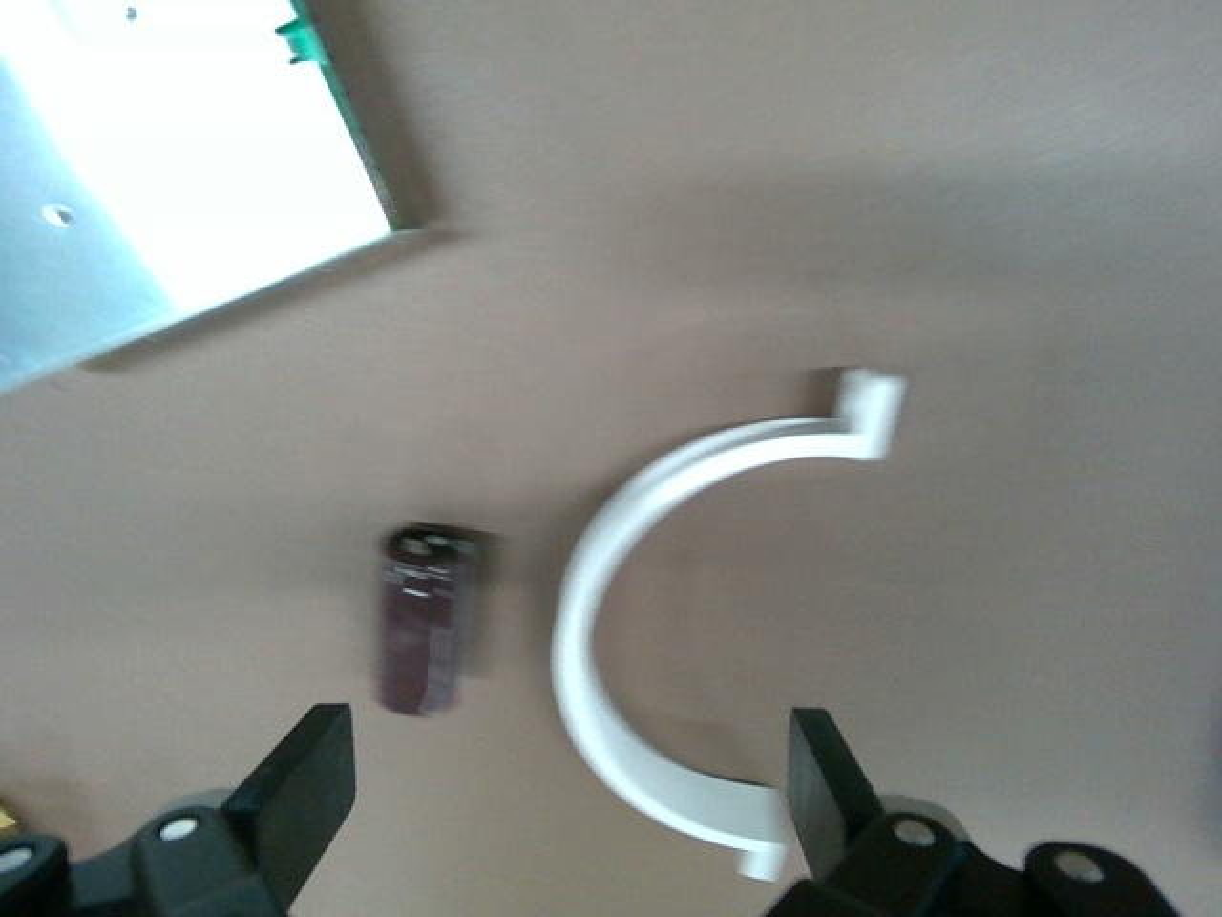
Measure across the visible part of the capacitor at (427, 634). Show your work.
Actual size ~ 6.5 cm
Edges: (420, 714), (439, 524)
Size in the image = sqrt((439 - 420)**2 + (714 - 524)**2) = 191 px
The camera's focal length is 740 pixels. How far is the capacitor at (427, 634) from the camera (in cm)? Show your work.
Distance = focal length * actual size / size in the image = 740 * 6.5 / 191 = 25.2 cm
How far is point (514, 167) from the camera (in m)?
0.22
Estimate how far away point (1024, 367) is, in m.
0.24
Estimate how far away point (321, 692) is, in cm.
28.5
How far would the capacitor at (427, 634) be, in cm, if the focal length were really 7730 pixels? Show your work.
Distance = focal length * actual size / size in the image = 7730 * 6.5 / 191 = 263.1 cm
